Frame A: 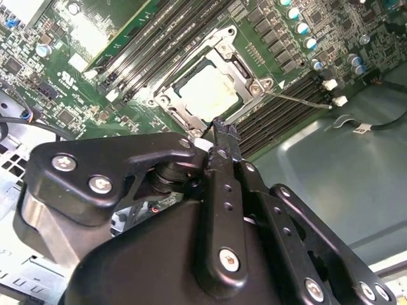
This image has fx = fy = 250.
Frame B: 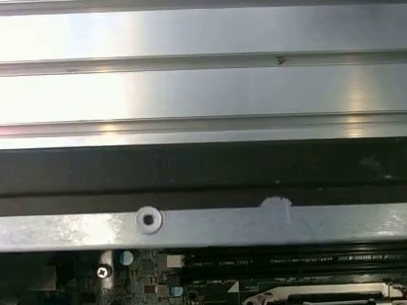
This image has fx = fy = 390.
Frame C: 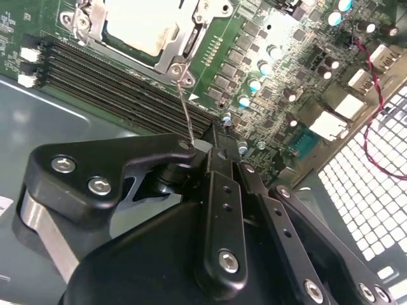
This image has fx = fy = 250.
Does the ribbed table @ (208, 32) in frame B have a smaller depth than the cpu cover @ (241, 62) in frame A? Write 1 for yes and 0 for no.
0

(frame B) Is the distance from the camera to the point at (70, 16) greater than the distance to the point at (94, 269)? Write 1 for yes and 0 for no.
1

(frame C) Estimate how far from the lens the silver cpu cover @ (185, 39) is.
approx. 17.3 cm

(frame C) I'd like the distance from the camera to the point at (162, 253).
approx. 6.4 cm

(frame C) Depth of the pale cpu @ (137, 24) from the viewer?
approx. 16.6 cm

